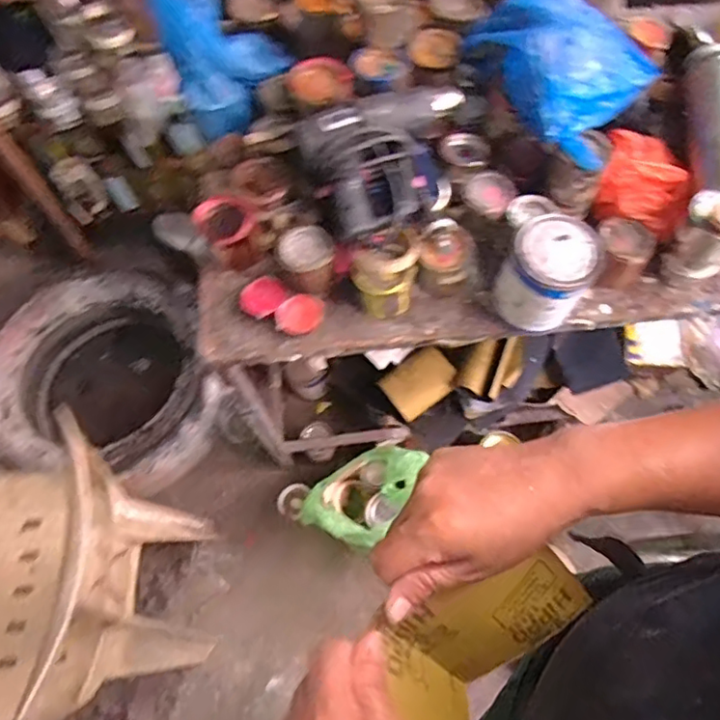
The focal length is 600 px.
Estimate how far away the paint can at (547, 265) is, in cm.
75.5
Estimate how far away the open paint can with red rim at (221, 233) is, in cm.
79.0
